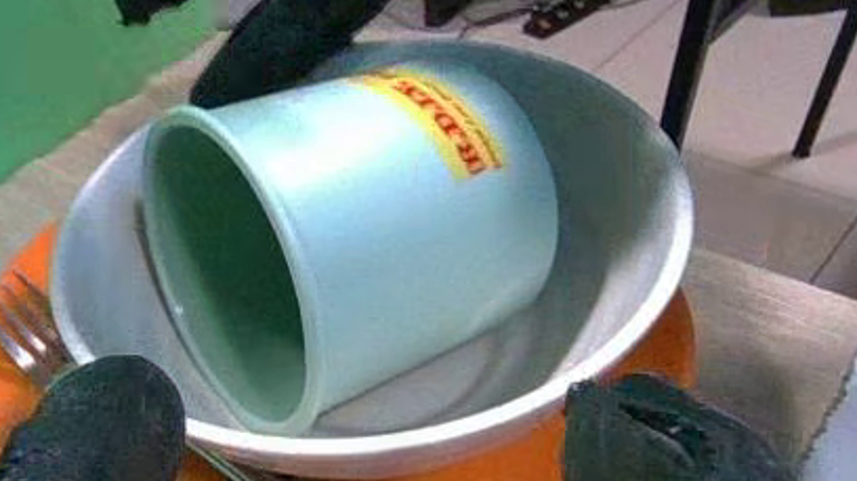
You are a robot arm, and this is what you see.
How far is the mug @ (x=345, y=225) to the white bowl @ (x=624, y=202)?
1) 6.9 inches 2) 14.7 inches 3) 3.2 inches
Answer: 3
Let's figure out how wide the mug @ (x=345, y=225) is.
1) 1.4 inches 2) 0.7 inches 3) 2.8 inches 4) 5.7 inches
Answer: 3
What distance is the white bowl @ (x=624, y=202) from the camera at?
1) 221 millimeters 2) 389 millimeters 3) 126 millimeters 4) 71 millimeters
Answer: 1
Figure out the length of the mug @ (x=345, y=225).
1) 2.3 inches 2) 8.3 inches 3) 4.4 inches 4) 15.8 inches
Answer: 3
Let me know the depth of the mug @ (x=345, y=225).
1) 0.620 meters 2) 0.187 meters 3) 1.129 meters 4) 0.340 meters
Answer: 2
